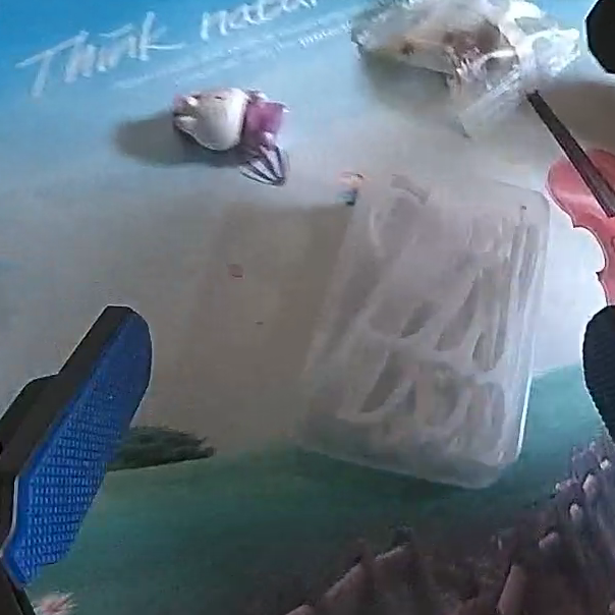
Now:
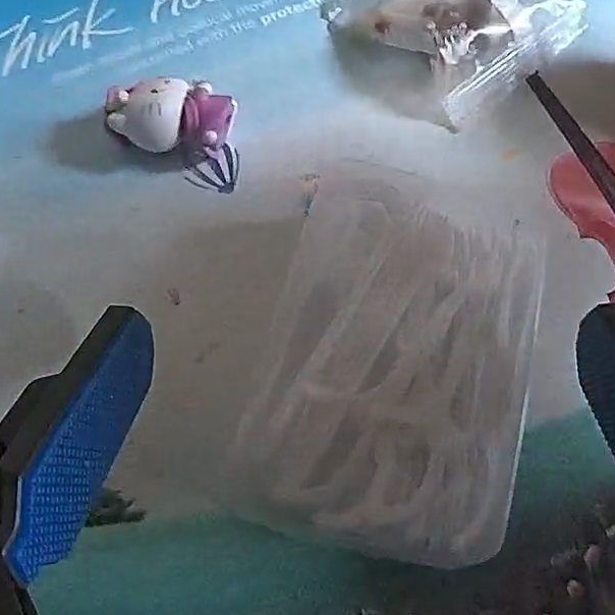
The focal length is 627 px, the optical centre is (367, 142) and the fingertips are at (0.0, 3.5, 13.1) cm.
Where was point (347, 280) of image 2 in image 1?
[386, 255]
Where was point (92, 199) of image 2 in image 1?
[160, 188]
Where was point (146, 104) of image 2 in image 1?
[212, 108]
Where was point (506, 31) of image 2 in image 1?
[512, 55]
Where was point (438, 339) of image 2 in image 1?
[462, 302]
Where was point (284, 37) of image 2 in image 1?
[321, 56]
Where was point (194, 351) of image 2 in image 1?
[256, 316]
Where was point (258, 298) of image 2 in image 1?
[310, 271]
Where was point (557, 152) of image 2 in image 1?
[554, 157]
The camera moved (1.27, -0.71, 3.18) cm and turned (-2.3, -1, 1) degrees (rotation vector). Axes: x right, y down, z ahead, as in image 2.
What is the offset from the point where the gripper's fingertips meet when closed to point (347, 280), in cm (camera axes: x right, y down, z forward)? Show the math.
Same point in image 1: (386, 255)
Lens distortion: small
Without the rotation = (386, 255) rotated by (2.3, 1, -1) degrees = (399, 229)
Parallax in x = 399 − 347 = 52 px
Pixels from centre = 399 − 367 = 32 px
Depth = (focal length × move right − pixels from centre × move ahead) / parallax = (627 × 1.27 − 32 × 3.18) / 52 = (796.29 − 101.76) / 52 = 694.53 / 52 = 13.4 cm
Right of the camera = (x − centre x) × depth / focal length = (347 − 367) × 13.4 / 627 = -0.4 cm
Down from the camera = (y − centre y) × depth / focal length = (280 − 142) × 13.4 / 627 = 2.9 cm
From the fingertips = (right, down, depth) − fingertips = (-0.4, 2.9, 13.4) − (0.0, 3.5, 13.1) = (-0.4, -0.6, 0.3) cm
Between the fingers? yes
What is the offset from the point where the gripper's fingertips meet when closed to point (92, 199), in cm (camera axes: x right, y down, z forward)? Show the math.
Same point in image 1: (160, 188)
Lens distortion: too large to triangulate
Estimated depth ≈ 15.5 cm
Right of the camera ≈ -7.3 cm
Down from the camera ≈ 1.5 cm
From the fingertips = (right, down, depth) − fingertips = (-7.3, 1.5, 15.5) − (0.0, 3.5, 13.1) = (-7.3, -2.0, 2.4) cm
Between the fingers? no
